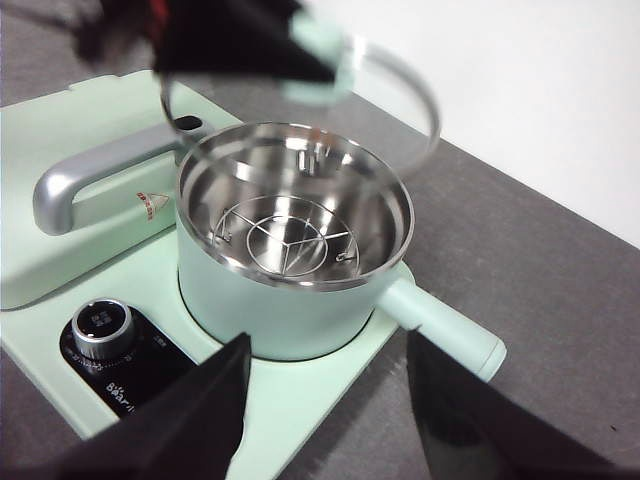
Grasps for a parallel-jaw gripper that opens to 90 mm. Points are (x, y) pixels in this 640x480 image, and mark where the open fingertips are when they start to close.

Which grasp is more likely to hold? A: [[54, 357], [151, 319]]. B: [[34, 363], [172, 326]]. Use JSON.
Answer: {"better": "A", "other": "blocked"}

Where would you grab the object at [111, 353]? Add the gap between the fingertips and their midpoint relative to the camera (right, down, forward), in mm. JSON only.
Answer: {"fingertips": [[104, 391], [109, 285]], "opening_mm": 77, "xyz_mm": [-139, 60, 285]}

